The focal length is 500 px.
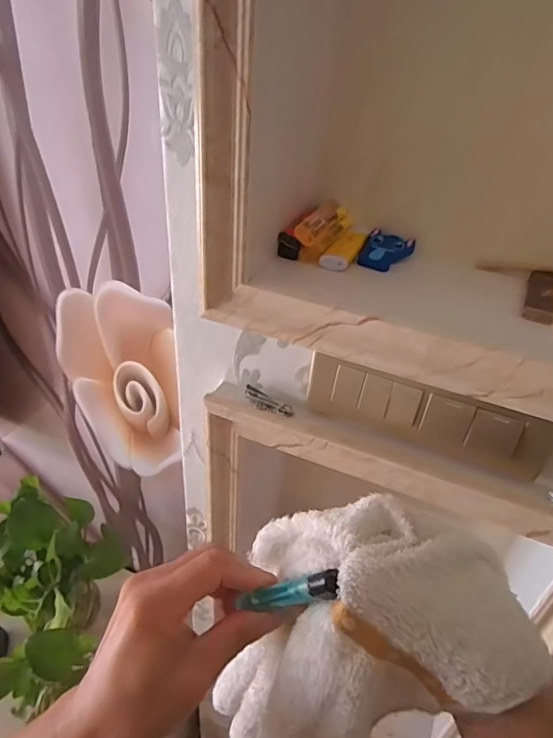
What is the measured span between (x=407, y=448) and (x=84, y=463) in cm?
67.1

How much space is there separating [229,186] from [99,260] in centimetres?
33.6

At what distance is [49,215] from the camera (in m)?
0.63

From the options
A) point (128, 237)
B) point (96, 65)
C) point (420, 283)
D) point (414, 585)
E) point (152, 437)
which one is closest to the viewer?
point (414, 585)

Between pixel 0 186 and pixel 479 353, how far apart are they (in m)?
0.61

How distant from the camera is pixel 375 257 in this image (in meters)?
0.43

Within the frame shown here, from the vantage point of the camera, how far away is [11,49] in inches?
21.18

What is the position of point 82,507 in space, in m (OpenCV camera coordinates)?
(-0.342, 0.244, 0.861)

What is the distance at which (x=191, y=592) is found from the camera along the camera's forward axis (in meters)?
0.24

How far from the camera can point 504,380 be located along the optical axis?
1.130ft

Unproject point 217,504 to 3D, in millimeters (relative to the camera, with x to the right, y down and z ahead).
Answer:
(-64, 148, 534)

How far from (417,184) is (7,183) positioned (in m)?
0.50

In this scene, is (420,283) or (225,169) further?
(420,283)

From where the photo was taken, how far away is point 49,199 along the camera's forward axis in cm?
61.8

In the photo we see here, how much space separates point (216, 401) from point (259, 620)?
235mm

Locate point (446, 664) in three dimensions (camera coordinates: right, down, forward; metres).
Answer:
(0.076, 0.133, 0.216)

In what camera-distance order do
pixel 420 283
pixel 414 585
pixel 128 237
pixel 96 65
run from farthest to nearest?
pixel 128 237
pixel 96 65
pixel 420 283
pixel 414 585

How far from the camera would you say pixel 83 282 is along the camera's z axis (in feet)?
2.17

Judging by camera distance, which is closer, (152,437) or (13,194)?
(13,194)

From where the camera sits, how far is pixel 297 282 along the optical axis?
437 mm

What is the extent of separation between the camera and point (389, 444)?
43.5cm

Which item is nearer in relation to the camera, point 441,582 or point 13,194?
point 441,582

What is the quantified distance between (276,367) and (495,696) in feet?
0.99
